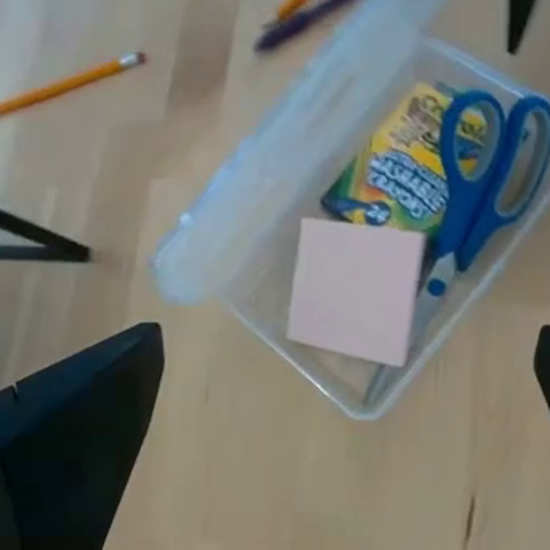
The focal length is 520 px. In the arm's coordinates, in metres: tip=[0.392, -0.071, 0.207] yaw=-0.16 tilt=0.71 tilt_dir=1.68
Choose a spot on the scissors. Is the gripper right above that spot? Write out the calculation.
Scissors: pixel (478, 212)
Where the gripper would land: (397, 411)
Gap right in the image: about 0.054 m
Gap up in the image: about 0.107 m
Image right, in the arm's axes = (cos(yaw), sin(yaw)) = (cos(-0.16), sin(-0.16)) = (0.987, -0.159)
Image up, in the arm's axes = (-sin(yaw), cos(yaw)) = (0.159, 0.987)
Move = gap right * image right + gap up * image up = 0.054 * (0.987, -0.159) + 0.107 * (0.159, 0.987) = (0.070, 0.097) m
New position = tip + move = (0.392, -0.071) + (0.070, 0.097) = (0.462, 0.026) m
Length of the move = sqrt(0.070^2 + 0.097^2) = 0.120 m
Lined up (within 0.02 m)? 0.120 >= 0.02, so no
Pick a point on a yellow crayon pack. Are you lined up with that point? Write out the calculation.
Yellow crayon pack: pixel (388, 191)
Where the gripper would land: (397, 411)
Gap right in the image: about 0.004 m
Gap up in the image: about 0.125 m
Image right, in the arm's axes = (cos(yaw), sin(yaw)) = (cos(-0.16), sin(-0.16)) = (0.987, -0.159)
Image up, in the arm's axes = (-sin(yaw), cos(yaw)) = (0.159, 0.987)
Move = gap right * image right + gap up * image up = 0.004 * (0.987, -0.159) + 0.125 * (0.159, 0.987) = (0.024, 0.123) m
New position = tip + move = (0.392, -0.071) + (0.024, 0.123) = (0.416, 0.052) m
Length of the move = sqrt(0.024^2 + 0.123^2) = 0.125 m
Lined up (within 0.02 m)? 0.125 >= 0.02, so no
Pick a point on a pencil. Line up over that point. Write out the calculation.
Pencil: pixel (36, 95)
Where the gripper would land: (397, 411)
Gap right in the image: about -0.286 m
Gap up in the image: about 0.261 m
Image right, in the arm's axes = (cos(yaw), sin(yaw)) = (cos(-0.16), sin(-0.16)) = (0.987, -0.159)
Image up, in the arm's axes = (-sin(yaw), cos(yaw)) = (0.159, 0.987)
Move = gap right * image right + gap up * image up = -0.286 * (0.987, -0.159) + 0.261 * (0.159, 0.987) = (-0.241, 0.303) m
New position = tip + move = (0.392, -0.071) + (-0.241, 0.303) = (0.151, 0.232) m
Length of the move = sqrt((-0.241)^2 + 0.303^2) = 0.387 m
Lined up before moving (within 0.02 m)? 0.387 >= 0.02, so no
